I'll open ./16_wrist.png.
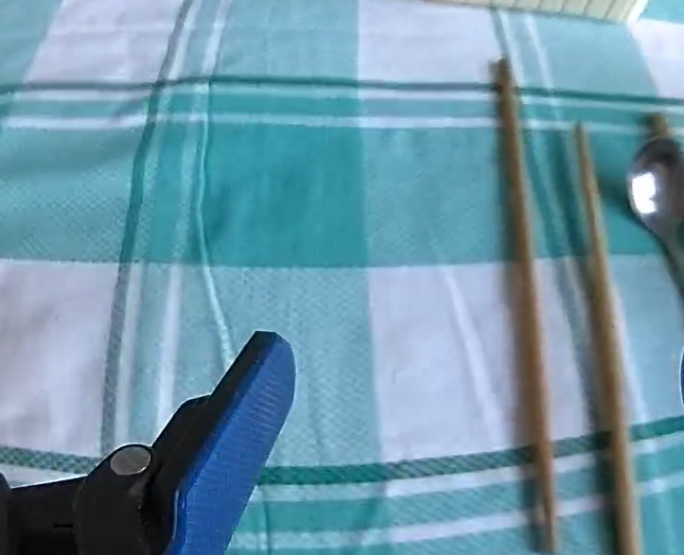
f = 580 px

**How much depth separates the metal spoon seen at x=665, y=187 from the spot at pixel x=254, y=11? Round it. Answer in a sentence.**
From the camera, the spot at pixel x=254, y=11 is more distant than the metal spoon seen at x=665, y=187 by 6 centimeters.

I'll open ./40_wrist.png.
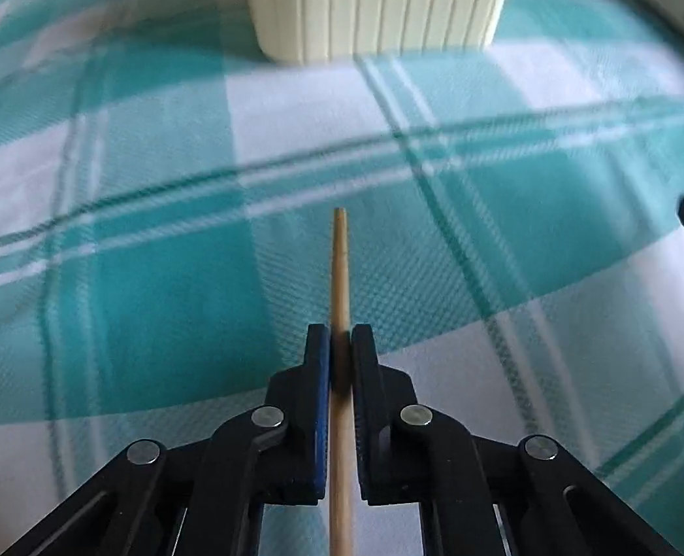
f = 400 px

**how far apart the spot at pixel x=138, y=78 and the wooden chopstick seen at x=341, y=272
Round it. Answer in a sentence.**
The wooden chopstick seen at x=341, y=272 lies at a distance from the spot at pixel x=138, y=78 of about 19 centimeters.

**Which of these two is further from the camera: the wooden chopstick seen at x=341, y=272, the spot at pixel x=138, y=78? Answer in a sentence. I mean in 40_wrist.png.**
Between the wooden chopstick seen at x=341, y=272 and the spot at pixel x=138, y=78, the greater distance from the camera belongs to the spot at pixel x=138, y=78.

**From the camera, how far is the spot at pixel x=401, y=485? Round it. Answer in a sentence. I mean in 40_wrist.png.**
The camera is separated from the spot at pixel x=401, y=485 by 7 centimeters.

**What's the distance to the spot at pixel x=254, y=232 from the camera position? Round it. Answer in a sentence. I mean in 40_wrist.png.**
From the lens, the spot at pixel x=254, y=232 is about 16 centimeters away.

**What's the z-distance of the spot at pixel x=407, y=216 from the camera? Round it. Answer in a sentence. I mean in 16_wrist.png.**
From the look of it, the spot at pixel x=407, y=216 is 24 centimeters from the camera.

